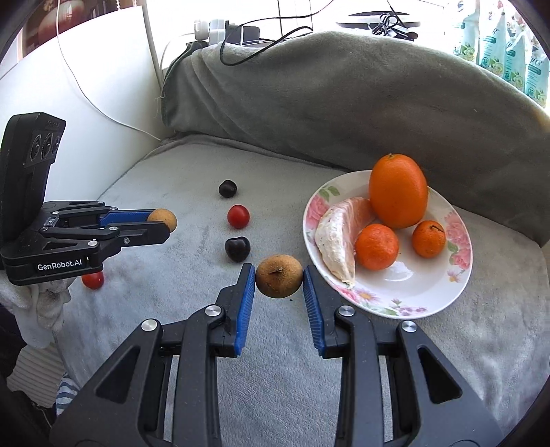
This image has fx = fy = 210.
### Tell me the distance between the camera and point (x=264, y=372).
That's 12.7 cm.

### I want to know how far point (x=240, y=293) is from the camera.
9.1 cm from the camera.

### What's farther from the viewpoint: point (x=367, y=178) or point (x=378, y=60)?
It would be point (x=367, y=178).

### What's the as-the-crow-flies distance from point (x=264, y=372) to point (x=240, y=293)?
Looks like 8.8 cm.

### What depth does the camera see point (x=448, y=211) at?
Roughly 18.0 cm.

